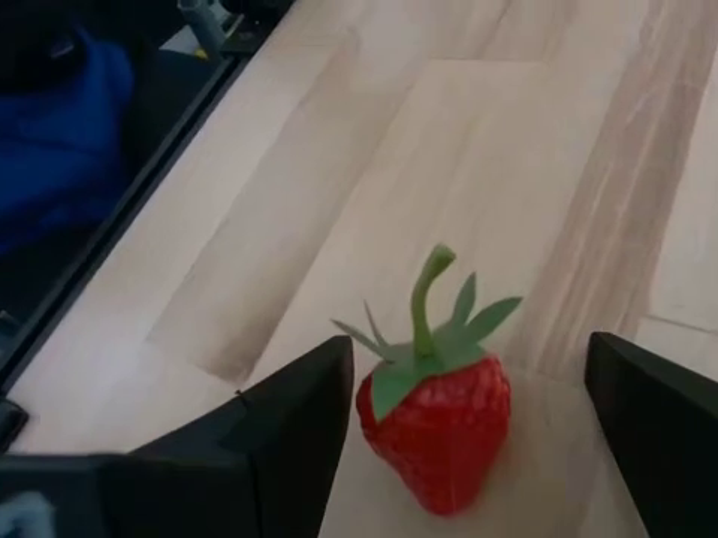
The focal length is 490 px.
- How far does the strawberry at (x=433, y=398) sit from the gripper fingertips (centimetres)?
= 2.4
